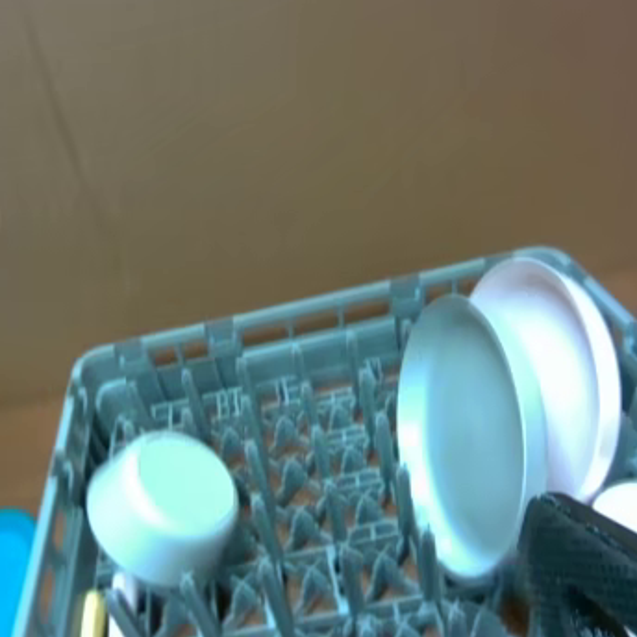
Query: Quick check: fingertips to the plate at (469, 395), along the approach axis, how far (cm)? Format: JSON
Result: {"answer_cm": 28.4}
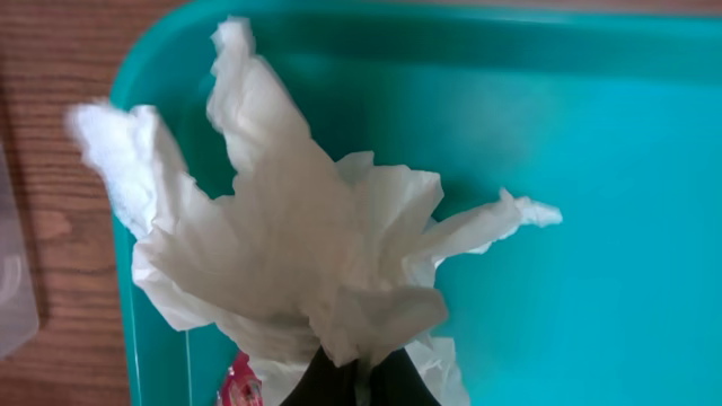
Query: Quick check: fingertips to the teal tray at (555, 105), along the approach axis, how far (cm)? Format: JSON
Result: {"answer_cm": 4.6}
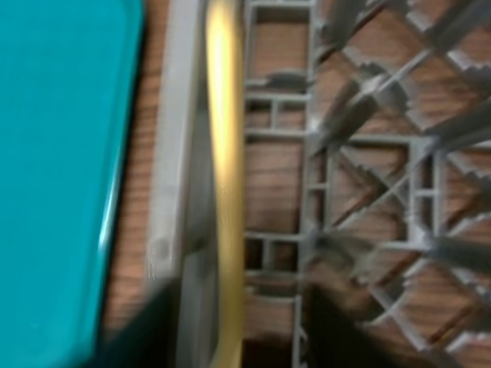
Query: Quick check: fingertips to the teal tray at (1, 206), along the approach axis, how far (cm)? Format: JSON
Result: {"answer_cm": 11.1}
